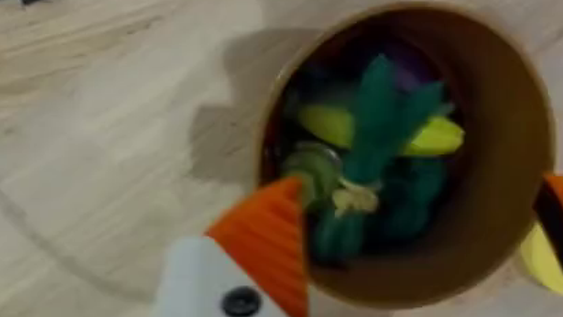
The photo places the point at (34, 288) at a depth of 310mm.
The estimated depth of the point at (232, 71) from the camera is 308mm.
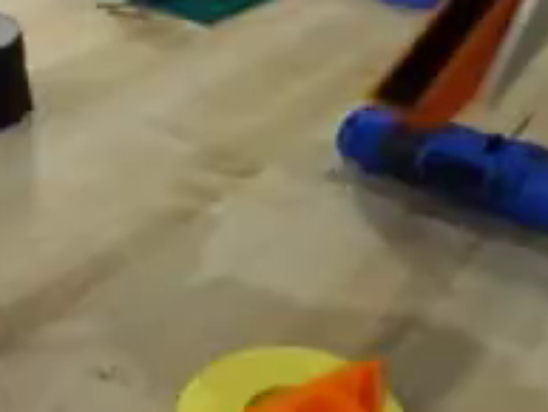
The photo places the point at (75, 26) at a depth of 778mm.
The estimated depth of the point at (185, 183) from the camera is 591mm.
